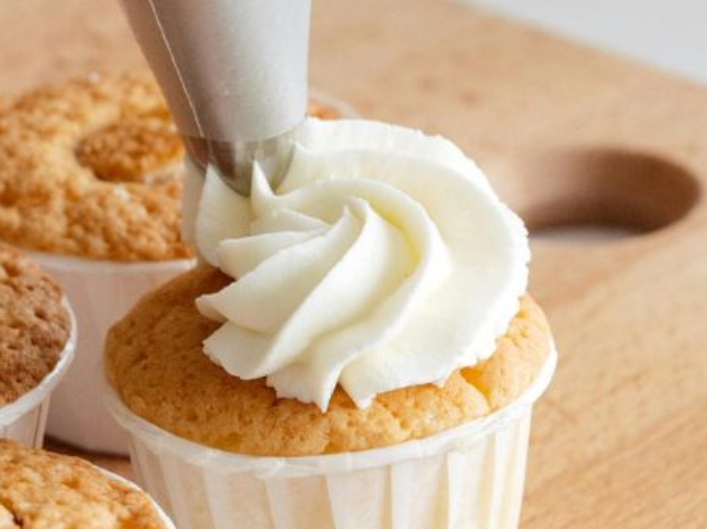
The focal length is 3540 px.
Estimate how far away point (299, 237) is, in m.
0.50
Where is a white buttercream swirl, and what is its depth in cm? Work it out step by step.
Position in the image: (359, 264)
Edge pixels: (199, 301), (526, 245)
Size in the image = √((526 − 199)² + (301 − 245)²) = 332 px
Real size ≈ 4.7 cm
Distance from the camera = focal length × real size / size in the image = 3540 × 4.7 / 332 = 50.1 cm
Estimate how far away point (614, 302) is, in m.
0.60
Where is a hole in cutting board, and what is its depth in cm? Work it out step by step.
Position in the image: (596, 193)
Edge pixels: (496, 188), (698, 194)
Size in the image = √((698 − 496)² + (194 − 188)²) = 202 px
Real size ≈ 3.7 cm
Distance from the camera = focal length × real size / size in the image = 3540 × 3.7 / 202 = 64.8 cm
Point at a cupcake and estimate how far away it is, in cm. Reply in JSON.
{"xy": [339, 402], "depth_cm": 49.8}
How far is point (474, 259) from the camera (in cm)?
50.2
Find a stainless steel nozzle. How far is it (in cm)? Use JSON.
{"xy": [229, 64], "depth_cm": 49.0}
